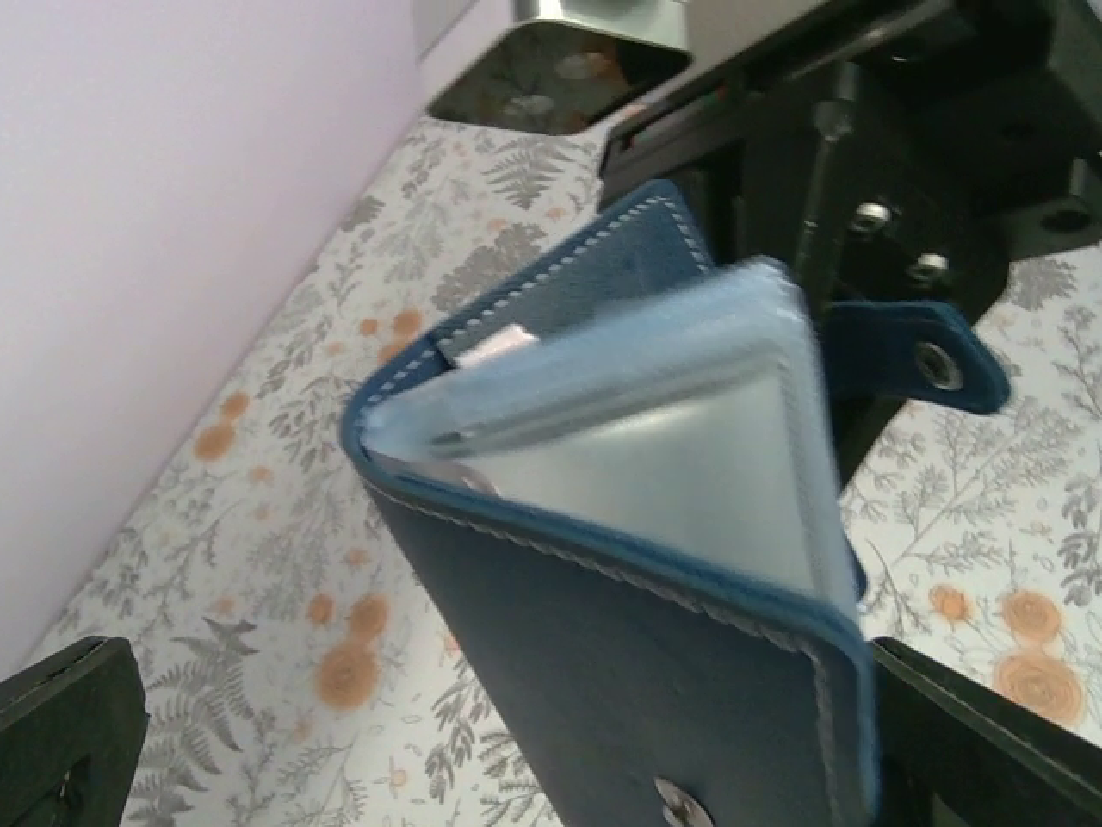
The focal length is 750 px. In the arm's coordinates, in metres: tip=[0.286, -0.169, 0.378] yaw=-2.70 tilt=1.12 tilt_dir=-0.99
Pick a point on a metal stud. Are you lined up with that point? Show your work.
Metal stud: at (937, 366)
Spot straight below the gripper: below the picture
Error right in the picture ≈ 0.075 m
Error up in the picture ≈ 0.053 m
Picture right, in the arm's axes = (cos(yaw), sin(yaw)) = (cos(-2.70), sin(-2.70)) = (-0.904, -0.427)
Picture up, in the arm's axes = (-sin(yaw), cos(yaw)) = (0.427, -0.904)
Move = error right · picture right + error up · picture up = 0.075 · (-0.904, -0.427) + 0.053 · (0.427, -0.904) = (-0.045, -0.080) m
Goal = tip + move = (0.286, -0.169) + (-0.045, -0.080) = (0.241, -0.249) m
Distance to move = √((-0.045)² + (-0.080)²) = 0.092 m
Lined up (within 0.02 m)? 0.092 ≥ 0.02, so no
